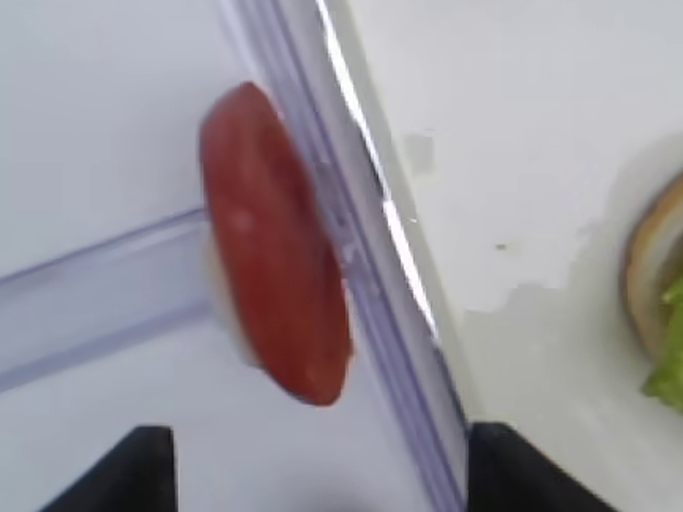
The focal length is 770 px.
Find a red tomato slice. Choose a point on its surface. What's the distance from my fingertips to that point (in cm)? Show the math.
Where the fingertips would meet: at (324, 479), depth ≈ 12.1 cm
Red tomato slice: at (275, 248), depth ≈ 17.9 cm
Ahead = object depth − fingertip depth = 17.9 − 12.1 = 5.8 cm
Right of the fingertips ≈ -1.1 cm
Down from the fingertips ≈ -4.0 cm
Straight-line distance = √(ahead² + right² + down²) = √(5.8² + (-1.1)² + (-4.0)²) = 7.1 cm
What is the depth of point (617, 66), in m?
0.228
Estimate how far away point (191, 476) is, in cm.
27.1
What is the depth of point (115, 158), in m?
0.231
